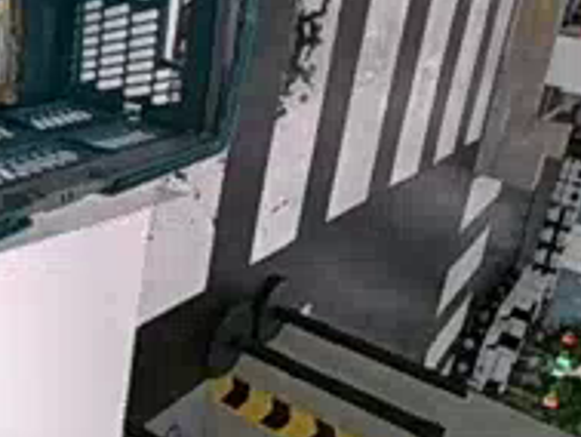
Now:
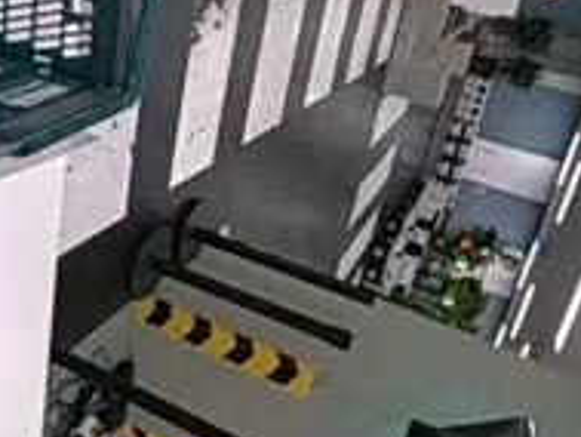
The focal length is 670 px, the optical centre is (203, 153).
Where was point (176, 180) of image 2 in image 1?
[258, 255]
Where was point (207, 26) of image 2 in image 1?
[293, 99]
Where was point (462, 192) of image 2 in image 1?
[562, 282]
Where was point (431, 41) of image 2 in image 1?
[525, 122]
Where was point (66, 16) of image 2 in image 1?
[157, 63]
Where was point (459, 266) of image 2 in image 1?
[561, 363]
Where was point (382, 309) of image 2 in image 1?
[477, 403]
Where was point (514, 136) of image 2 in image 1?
out of view
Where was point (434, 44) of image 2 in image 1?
[529, 125]
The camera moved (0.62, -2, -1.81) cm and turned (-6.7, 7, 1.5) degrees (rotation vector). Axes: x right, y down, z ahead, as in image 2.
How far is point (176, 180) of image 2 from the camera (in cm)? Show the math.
Match in image 1: (258, 255)
Lens distortion: small
Without the rotation = (258, 255) rotated by (6.7, -7, -1.5) degrees = (177, 175)
Parallax in y = 175 − 180 = -5 px, too small to triangulate
Depth by eye ≈ 284.2 cm
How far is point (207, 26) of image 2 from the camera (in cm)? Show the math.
Match in image 1: (293, 99)
Lens distortion: small
Without the rotation = (293, 99) rotated by (6.7, -7, -1.5) degrees = (209, 18)
Parallax in y = 18 − 26 = -8 px, too small to triangulate
Depth by eye ≈ 264.2 cm
